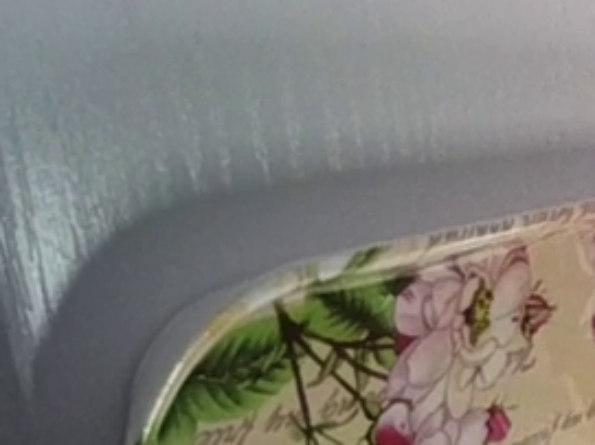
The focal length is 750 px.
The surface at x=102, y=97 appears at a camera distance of 8.3 centimetres.
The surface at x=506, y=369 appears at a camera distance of 13.2 centimetres.
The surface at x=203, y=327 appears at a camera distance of 9.4 centimetres.
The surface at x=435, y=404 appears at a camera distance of 12.3 centimetres.
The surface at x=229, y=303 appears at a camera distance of 9.6 centimetres.
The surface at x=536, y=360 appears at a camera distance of 13.7 centimetres.
